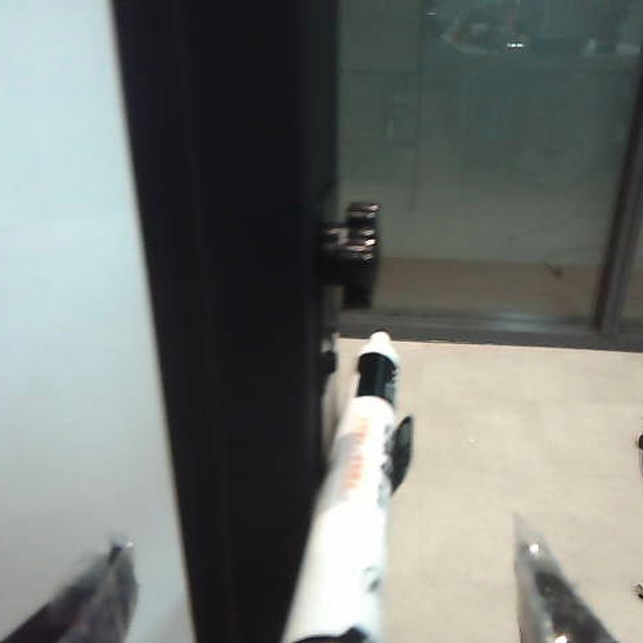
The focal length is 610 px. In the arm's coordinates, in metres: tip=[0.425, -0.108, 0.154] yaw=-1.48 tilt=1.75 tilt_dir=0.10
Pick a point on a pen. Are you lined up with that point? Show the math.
Pen: pixel (351, 515)
Going straight down, the gripper lands at: (322, 593)
Error right in the image ~ 0.003 m
Error up in the image ~ 0.018 m
Image right, in the arm's axes = (cos(yaw), sin(yaw)) = (cos(-1.48), sin(-1.48)) = (0.091, -0.996)
Image up, in the arm's axes = (-sin(yaw), cos(yaw)) = (0.996, 0.091)
Move = error right * image right + error up * image up = 0.003 * (0.091, -0.996) + 0.018 * (0.996, 0.091) = (0.018, -0.001) m
Goal = tip + move = (0.425, -0.108) + (0.018, -0.001) = (0.443, -0.109) m
Length of the move = sqrt(0.018**2 + (-0.001)**2) = 0.018 m
Lined up (within 0.02 m)? 0.018 < 0.02, so yes
